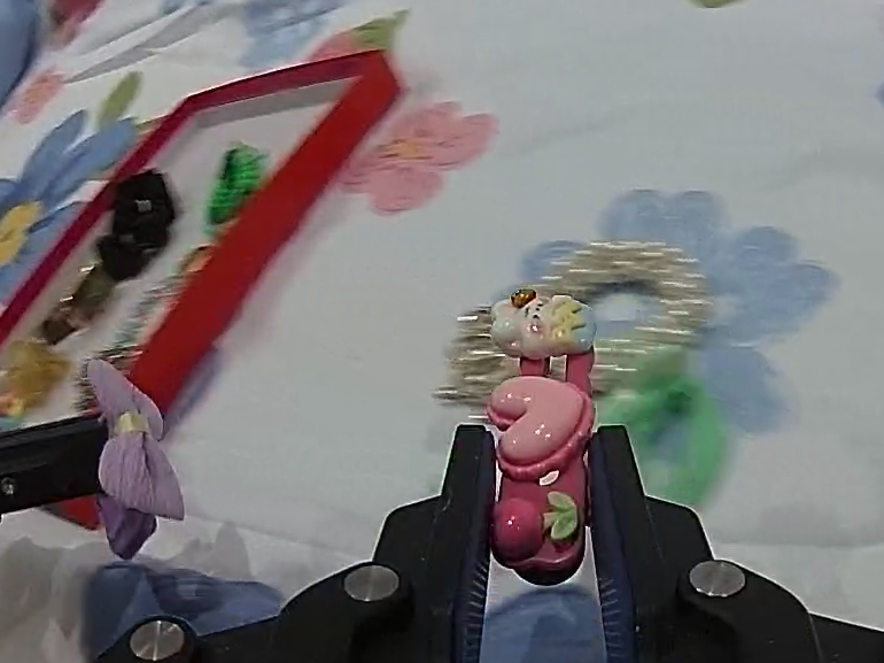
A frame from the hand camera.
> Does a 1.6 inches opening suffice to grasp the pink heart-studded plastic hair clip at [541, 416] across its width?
Yes.
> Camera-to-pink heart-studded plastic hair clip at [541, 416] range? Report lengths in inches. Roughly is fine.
Estimated at 5 inches.
